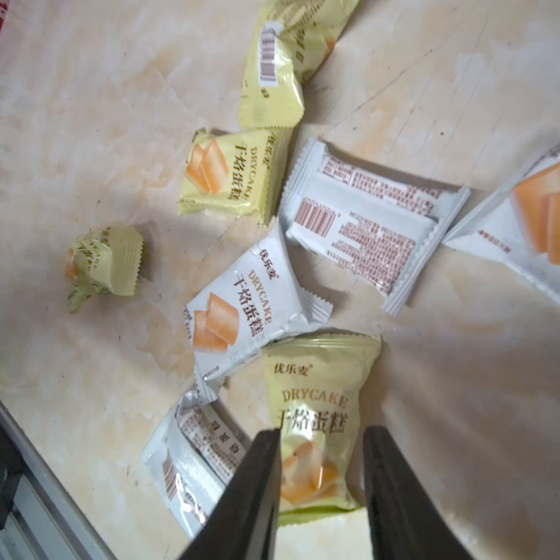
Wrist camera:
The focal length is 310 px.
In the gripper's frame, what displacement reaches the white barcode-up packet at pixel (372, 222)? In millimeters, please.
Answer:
right: 23, up: 46 and forward: 69
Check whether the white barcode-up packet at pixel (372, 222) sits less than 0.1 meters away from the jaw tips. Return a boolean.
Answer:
True
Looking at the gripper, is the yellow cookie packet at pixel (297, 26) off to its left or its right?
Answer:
left
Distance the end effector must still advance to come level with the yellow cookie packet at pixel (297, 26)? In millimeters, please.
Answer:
123
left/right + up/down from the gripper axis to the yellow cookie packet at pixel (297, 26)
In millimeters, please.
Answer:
left: 11 and up: 121
